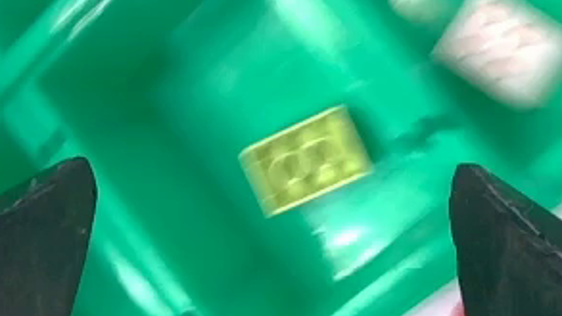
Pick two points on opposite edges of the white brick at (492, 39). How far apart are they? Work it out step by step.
Real size ≈ 4.9 cm
Edge pixels: (457, 16), (558, 81)
Size in the image = √((558 − 457)² + (81 − 16)²) = 120 px
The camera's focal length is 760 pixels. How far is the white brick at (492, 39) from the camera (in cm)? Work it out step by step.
Depth = focal length × real size ÷ size in the image = 760 × 4.9 ÷ 120 = 31.0 cm
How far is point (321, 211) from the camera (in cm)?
34.7
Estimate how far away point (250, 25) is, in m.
0.351
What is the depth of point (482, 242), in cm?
12.5
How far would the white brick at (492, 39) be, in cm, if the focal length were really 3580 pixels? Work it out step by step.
Depth = focal length × real size ÷ size in the image = 3580 × 4.9 ÷ 120 = 146.2 cm
